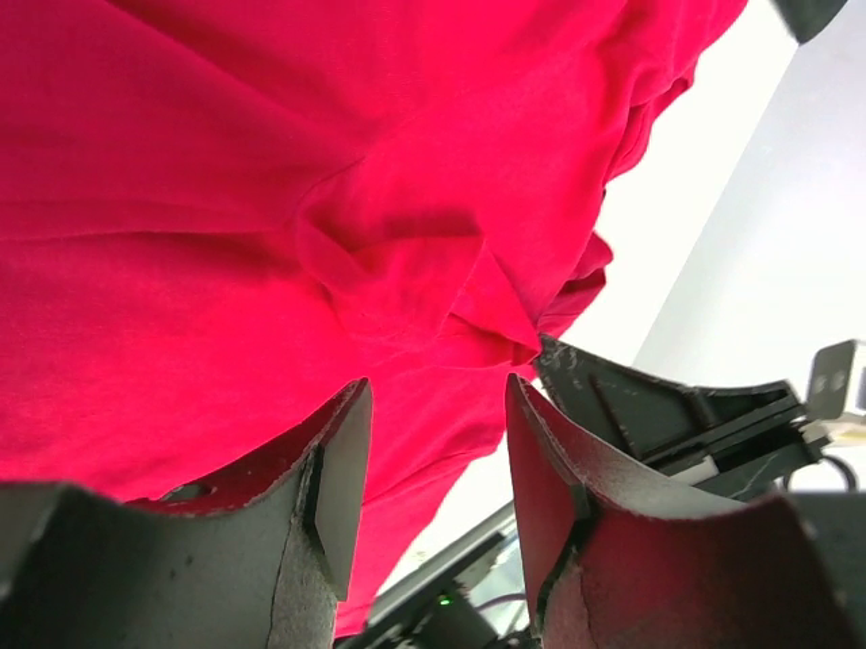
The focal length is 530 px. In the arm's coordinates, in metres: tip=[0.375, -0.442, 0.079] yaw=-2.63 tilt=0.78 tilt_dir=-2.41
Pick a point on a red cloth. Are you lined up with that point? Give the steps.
Red cloth: pixel (268, 203)
Where the gripper would land if lowered vertically: (314, 298)
Gap right in the image ~ -0.010 m
Gap up in the image ~ 0.043 m
Image right, in the arm's axes = (cos(yaw), sin(yaw)) = (cos(-2.63), sin(-2.63)) = (-0.872, -0.490)
Image up, in the arm's axes = (-sin(yaw), cos(yaw)) = (0.490, -0.872)
Move = gap right * image right + gap up * image up = -0.010 * (-0.872, -0.490) + 0.043 * (0.490, -0.872) = (0.030, -0.033) m
Target = tip + move = (0.375, -0.442) + (0.030, -0.033) = (0.405, -0.475) m
Length of the move = sqrt(0.030**2 + (-0.033)**2) = 0.045 m
Lined up (within 0.02 m)? 0.045 >= 0.02, so no
